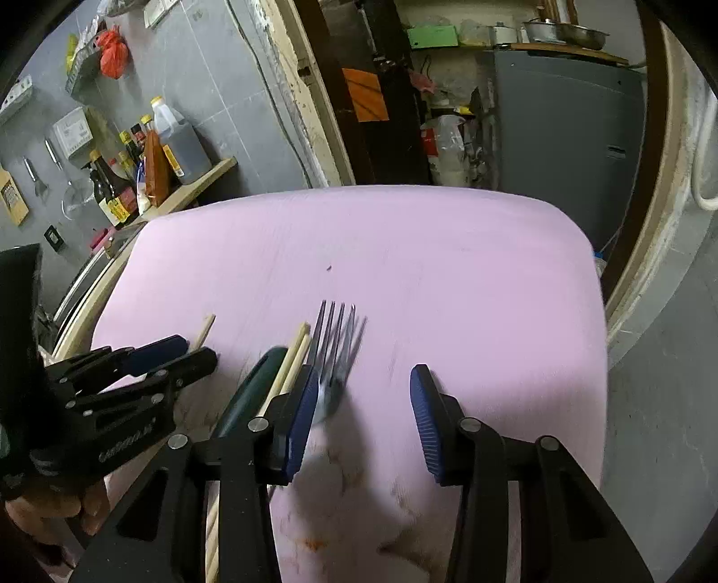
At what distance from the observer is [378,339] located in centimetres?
13.9

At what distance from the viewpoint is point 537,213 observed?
15.3 centimetres

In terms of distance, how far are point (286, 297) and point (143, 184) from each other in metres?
0.694

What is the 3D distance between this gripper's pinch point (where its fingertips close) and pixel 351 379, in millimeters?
6

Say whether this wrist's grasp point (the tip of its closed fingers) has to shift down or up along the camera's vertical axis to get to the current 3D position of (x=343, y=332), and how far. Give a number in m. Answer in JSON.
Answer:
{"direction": "up", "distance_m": 0.021}

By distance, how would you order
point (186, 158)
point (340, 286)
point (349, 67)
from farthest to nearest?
point (349, 67)
point (186, 158)
point (340, 286)

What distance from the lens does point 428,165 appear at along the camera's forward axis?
1.240 m

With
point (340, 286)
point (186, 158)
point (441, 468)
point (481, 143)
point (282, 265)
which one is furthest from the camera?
point (481, 143)

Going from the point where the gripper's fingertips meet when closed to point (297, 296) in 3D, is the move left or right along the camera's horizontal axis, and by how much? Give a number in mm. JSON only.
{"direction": "left", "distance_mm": 41}

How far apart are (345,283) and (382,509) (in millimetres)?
123

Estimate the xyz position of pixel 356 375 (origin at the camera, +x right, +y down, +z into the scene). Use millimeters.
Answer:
(-2, 35, 131)

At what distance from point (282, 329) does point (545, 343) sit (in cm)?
14.4

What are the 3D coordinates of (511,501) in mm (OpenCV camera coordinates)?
(60, 79, 76)

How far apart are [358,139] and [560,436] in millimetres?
644

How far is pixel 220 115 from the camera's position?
45.0cm

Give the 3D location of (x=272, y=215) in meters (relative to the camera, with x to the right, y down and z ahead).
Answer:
(-0.076, -0.076, 0.220)

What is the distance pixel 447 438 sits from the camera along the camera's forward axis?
0.240ft

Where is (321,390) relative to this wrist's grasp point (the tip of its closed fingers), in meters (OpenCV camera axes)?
(-0.021, 0.007, 0.002)

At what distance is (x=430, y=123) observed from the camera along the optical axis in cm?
113.5

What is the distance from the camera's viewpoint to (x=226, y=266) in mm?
210

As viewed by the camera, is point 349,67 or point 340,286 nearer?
point 340,286

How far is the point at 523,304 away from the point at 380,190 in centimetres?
13.3

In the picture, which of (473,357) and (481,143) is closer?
(473,357)

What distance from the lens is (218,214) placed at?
244 mm

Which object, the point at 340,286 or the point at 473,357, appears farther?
the point at 340,286

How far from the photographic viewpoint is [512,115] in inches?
20.91

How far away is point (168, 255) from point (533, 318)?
322 millimetres
